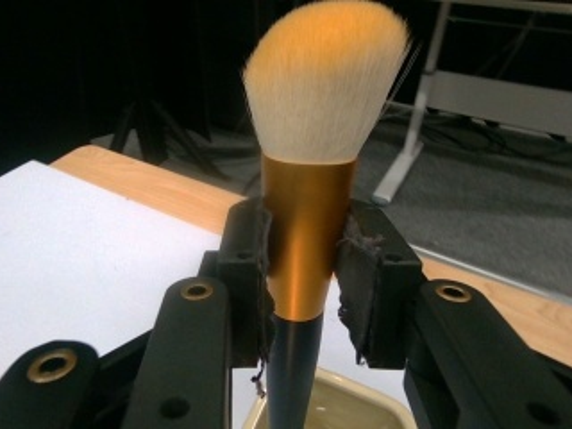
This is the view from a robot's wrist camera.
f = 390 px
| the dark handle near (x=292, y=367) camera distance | 11.5 centimeters |
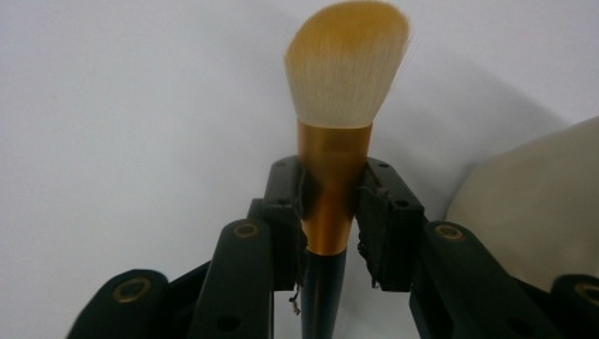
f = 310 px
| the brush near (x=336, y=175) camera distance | 9.0 centimeters |
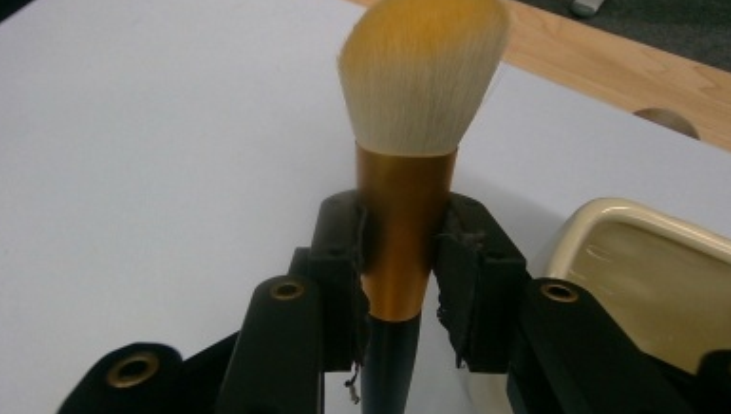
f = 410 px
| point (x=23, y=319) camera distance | 24.7 centimeters |
